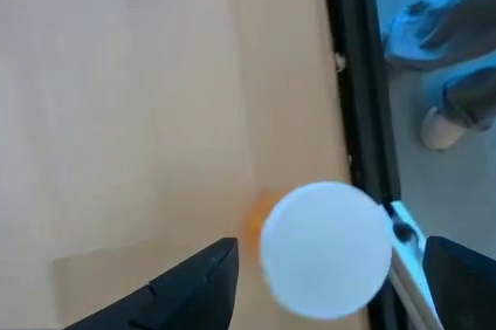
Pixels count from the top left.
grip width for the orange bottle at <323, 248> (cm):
4.3
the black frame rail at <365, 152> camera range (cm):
19.7
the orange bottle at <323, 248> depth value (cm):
12.1
